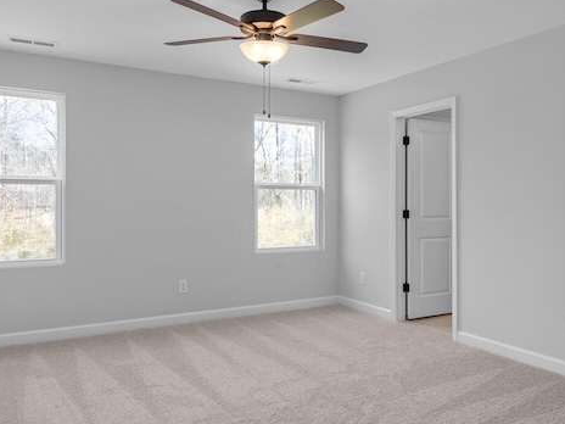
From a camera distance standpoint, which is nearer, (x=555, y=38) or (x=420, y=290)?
(x=555, y=38)

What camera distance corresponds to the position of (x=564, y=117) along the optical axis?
11.2 ft

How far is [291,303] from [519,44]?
334 centimetres

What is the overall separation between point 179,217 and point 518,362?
3208mm

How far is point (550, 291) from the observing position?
352cm

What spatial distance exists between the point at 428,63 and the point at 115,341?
3639 mm

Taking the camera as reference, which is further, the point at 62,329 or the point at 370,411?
the point at 62,329

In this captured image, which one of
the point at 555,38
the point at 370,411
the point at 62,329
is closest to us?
the point at 370,411

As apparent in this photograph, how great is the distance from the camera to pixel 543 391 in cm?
314

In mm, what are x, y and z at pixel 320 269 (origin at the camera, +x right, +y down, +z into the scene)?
(439, 659, 5730)

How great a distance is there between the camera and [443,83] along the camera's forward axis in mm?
4383

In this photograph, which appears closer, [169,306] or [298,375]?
[298,375]

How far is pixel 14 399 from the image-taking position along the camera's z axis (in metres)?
3.12

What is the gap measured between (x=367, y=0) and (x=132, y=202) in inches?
111

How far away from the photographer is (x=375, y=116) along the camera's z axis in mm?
5221

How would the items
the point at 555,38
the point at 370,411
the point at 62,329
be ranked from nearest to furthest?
the point at 370,411 → the point at 555,38 → the point at 62,329

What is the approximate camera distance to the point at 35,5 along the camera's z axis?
10.5 ft

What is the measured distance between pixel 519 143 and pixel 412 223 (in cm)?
155

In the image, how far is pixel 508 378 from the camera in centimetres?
338

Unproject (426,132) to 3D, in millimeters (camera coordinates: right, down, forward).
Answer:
(1484, -820, 5115)

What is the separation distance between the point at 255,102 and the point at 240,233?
4.54 feet

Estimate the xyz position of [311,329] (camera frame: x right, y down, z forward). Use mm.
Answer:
(269, 1097, 4705)

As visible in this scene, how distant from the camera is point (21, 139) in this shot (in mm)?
4322
